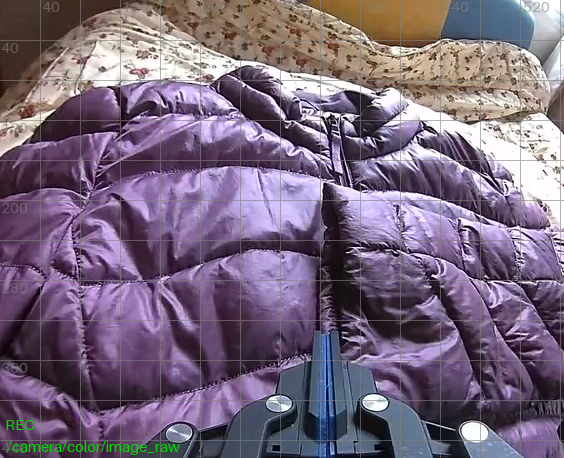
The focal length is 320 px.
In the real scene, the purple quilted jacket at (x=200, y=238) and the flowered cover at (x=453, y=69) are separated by 34.3 inches, point to point.
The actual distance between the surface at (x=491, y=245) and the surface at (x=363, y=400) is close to 6.4 inches.
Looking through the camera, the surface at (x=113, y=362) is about 3.9 inches away.
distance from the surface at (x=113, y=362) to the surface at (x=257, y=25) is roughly 28.8 inches
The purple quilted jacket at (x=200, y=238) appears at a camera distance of 5.6 inches.
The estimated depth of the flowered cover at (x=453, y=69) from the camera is 27.6 inches.
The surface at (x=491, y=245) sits 7.0 inches from the camera.
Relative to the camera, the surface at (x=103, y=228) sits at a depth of 5.1 inches.
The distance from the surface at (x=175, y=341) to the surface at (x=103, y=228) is 2.4 inches.
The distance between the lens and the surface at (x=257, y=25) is 24.5 inches.
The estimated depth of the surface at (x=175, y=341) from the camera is 4.4 inches.
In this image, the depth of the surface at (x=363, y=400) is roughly 2.9 inches.
